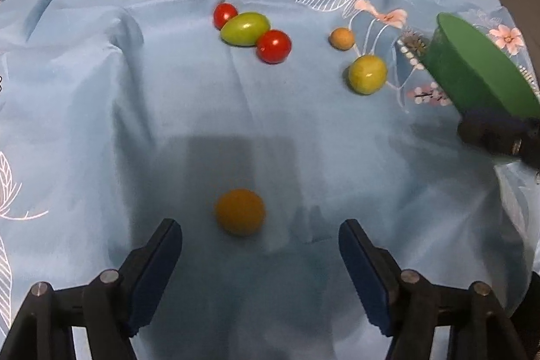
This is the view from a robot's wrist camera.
1. Along the camera's depth axis, is the cloth seen at 96,109 farther or closer than the yellow-green fruit seen at 368,72?
closer
2. Horizontal position check: is the dark red tomato seen at 274,44 right or left of the yellow-green fruit seen at 368,72 in the image?
left
3. Quick one: the yellow-brown round fruit seen at 240,210 narrower than 51 mm? Return a boolean.
true
4. Relative position in the image: is the yellow-brown round fruit seen at 240,210 right or left of the yellow-green fruit seen at 368,72?
left
5. To put the yellow-brown round fruit seen at 240,210 where the cloth seen at 96,109 is, should it go right or left in the photo?
left
6. In which horizontal direction must the green bowl seen at 474,72 be translated to be centred in the frame?
left
7. Does the dark red tomato seen at 274,44 have to move farther from or closer to the camera to get to the cloth seen at 96,109?
closer
8. Which way does the cloth seen at 96,109 have to go in the picture to reach the yellow-brown round fruit seen at 240,210? Up or down?
down
